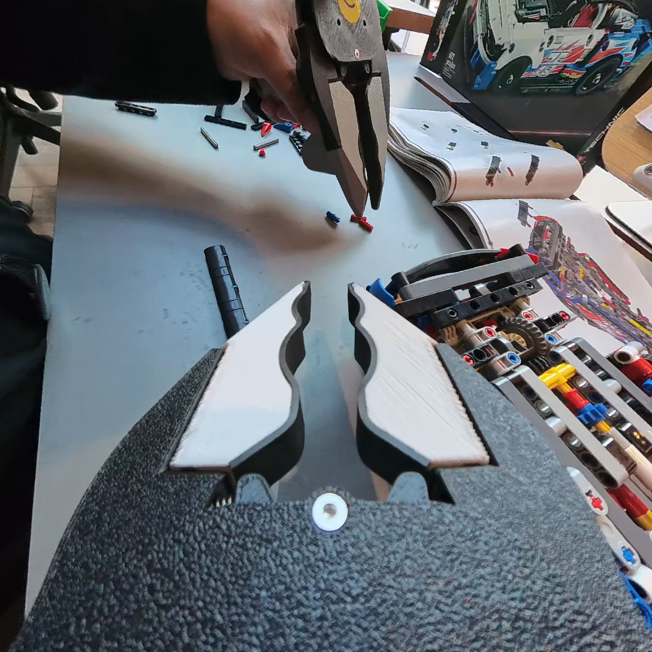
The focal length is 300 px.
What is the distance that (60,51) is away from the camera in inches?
8.90

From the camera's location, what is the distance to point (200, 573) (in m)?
0.05

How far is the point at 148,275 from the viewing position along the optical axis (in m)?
0.21

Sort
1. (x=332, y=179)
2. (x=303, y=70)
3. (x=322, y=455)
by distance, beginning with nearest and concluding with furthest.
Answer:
(x=322, y=455) → (x=303, y=70) → (x=332, y=179)

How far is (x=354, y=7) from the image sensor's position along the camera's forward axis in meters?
0.20

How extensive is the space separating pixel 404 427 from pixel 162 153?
1.147ft

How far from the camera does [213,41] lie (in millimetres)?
224

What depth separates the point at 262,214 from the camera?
0.28m

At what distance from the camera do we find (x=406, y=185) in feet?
1.16

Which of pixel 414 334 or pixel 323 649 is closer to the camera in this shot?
pixel 323 649

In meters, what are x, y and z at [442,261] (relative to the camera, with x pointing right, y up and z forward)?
(0.070, 0.039, 0.178)

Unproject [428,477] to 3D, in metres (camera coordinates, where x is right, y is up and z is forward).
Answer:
(0.021, -0.031, 0.063)

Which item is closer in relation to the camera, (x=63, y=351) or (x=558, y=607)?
(x=558, y=607)

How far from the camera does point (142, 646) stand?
40mm

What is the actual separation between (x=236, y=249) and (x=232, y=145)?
0.17 m

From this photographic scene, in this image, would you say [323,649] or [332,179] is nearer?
[323,649]

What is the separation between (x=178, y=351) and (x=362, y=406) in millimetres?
149

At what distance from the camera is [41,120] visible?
1.14 metres

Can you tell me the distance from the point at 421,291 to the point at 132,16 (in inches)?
11.16

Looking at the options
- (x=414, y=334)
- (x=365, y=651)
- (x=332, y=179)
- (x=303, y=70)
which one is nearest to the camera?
(x=365, y=651)

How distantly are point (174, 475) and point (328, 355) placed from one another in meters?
0.15

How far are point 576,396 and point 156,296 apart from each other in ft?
0.80

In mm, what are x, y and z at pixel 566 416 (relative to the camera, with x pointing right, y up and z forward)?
(105, -39, 131)
